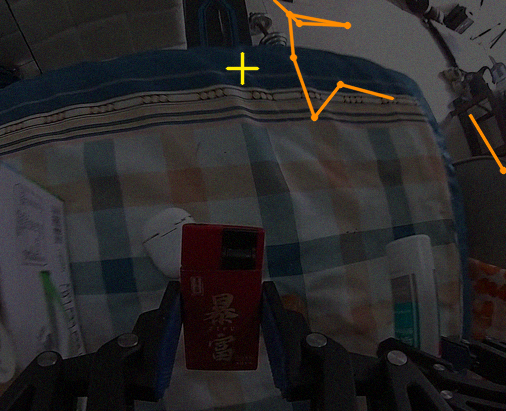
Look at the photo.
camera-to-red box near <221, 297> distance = 10.6 centimetres
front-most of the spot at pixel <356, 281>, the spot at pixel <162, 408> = The spot at pixel <162, 408>
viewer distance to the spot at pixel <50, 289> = 14.3 centimetres
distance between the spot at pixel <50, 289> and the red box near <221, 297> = 13.1 centimetres
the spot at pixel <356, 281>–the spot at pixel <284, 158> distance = 13.8 centimetres
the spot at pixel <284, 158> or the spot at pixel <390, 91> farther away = The spot at pixel <390, 91>
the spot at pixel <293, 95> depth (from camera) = 26.8 centimetres
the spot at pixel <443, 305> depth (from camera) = 25.5 centimetres
